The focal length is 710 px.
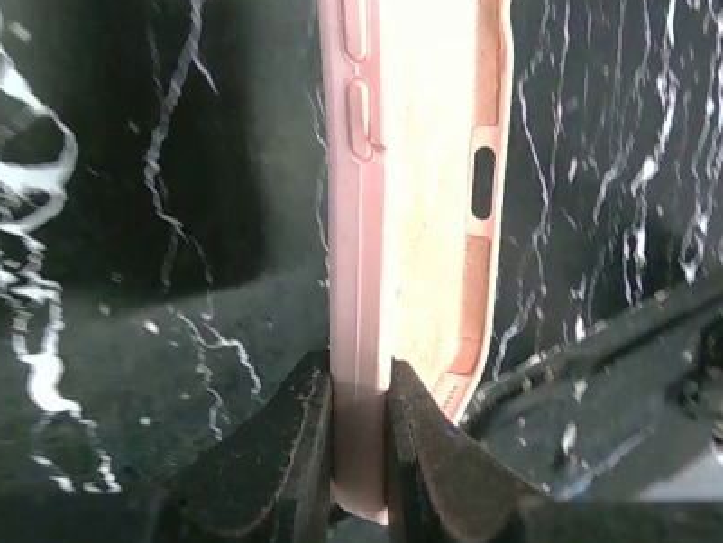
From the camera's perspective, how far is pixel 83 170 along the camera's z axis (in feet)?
0.584

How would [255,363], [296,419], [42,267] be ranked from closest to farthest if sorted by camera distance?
[296,419] → [42,267] → [255,363]

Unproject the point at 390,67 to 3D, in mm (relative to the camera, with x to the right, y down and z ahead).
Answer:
(4, -29, 101)

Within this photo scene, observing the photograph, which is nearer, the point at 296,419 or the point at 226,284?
the point at 296,419

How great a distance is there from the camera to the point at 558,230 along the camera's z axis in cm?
31.3

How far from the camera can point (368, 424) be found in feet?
0.394

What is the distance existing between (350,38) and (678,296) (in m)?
0.366

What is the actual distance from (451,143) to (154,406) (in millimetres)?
116

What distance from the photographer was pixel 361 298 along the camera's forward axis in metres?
0.114

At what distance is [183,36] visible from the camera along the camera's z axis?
0.603ft

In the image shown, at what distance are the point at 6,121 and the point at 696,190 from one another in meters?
0.346

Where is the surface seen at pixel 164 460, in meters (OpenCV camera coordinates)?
(-0.061, 0.059, 0.219)

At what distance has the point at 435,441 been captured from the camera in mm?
95

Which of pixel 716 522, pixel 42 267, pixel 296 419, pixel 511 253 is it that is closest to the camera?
pixel 716 522

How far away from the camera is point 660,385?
1.428ft

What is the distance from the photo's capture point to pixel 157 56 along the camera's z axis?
18.1 cm

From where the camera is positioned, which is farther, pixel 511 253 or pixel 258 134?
pixel 511 253

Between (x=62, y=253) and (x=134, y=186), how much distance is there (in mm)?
25

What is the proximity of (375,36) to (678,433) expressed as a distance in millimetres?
453

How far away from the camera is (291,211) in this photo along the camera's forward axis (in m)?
0.221

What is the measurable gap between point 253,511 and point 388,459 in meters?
0.043

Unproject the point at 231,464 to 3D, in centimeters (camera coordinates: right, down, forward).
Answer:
(-1.6, 2.4, 8.7)

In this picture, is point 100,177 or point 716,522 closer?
point 716,522
